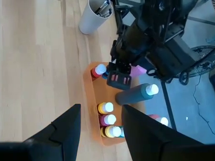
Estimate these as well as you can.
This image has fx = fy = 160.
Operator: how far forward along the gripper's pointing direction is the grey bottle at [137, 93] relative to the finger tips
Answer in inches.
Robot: around 12.9 in
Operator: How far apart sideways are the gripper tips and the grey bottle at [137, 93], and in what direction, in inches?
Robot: right 5.3 in
